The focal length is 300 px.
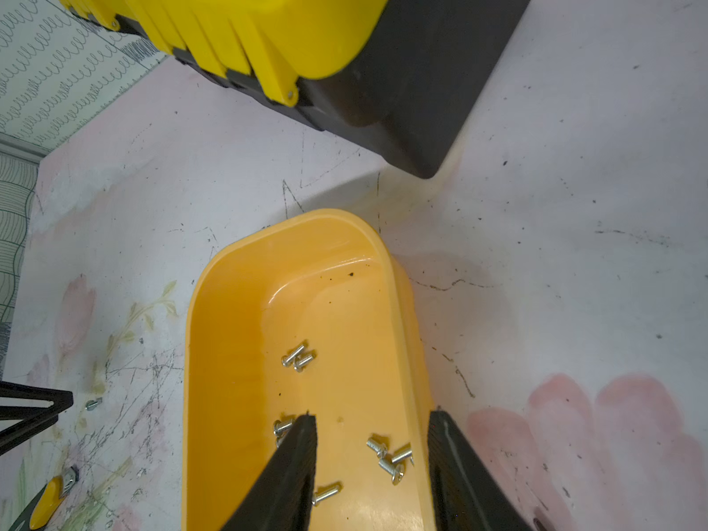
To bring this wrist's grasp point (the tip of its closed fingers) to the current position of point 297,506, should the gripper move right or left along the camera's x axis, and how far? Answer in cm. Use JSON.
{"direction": "left", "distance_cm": 2.0}

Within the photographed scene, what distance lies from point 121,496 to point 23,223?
0.639 meters

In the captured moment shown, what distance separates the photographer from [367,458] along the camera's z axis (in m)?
0.204

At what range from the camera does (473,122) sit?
0.676 ft

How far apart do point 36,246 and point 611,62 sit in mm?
878

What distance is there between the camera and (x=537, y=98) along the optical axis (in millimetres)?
187

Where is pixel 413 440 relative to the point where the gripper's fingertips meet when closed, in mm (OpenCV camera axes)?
(21, 22, 34)

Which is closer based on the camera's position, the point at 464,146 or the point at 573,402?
the point at 573,402

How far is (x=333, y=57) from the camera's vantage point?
9.3 cm

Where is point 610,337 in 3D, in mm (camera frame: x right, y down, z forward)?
(136, 35, 151)

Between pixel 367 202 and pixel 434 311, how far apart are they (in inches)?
3.82

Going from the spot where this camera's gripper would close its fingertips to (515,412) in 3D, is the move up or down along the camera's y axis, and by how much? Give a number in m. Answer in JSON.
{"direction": "down", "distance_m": 0.029}

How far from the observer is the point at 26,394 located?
31.7 centimetres

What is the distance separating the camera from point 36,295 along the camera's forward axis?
557 millimetres

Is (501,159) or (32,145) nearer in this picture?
(501,159)

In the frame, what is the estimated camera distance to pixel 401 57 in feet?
0.351

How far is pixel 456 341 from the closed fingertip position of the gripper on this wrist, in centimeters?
11.2

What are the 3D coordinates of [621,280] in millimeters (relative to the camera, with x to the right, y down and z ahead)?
(143, 8, 152)

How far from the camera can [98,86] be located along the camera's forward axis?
545mm

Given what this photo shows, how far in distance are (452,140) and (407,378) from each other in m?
0.151

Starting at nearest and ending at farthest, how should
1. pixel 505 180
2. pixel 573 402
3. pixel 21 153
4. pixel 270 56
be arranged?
pixel 270 56
pixel 573 402
pixel 505 180
pixel 21 153

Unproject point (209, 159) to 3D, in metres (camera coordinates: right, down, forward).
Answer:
(-0.170, -0.118, 0.361)

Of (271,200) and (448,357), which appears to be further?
(271,200)

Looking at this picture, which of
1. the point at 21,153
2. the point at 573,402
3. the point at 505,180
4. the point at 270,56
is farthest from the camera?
the point at 21,153

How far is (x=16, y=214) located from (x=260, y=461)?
80.0 centimetres

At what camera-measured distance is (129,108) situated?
0.496 m

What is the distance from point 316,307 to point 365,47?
0.182 m
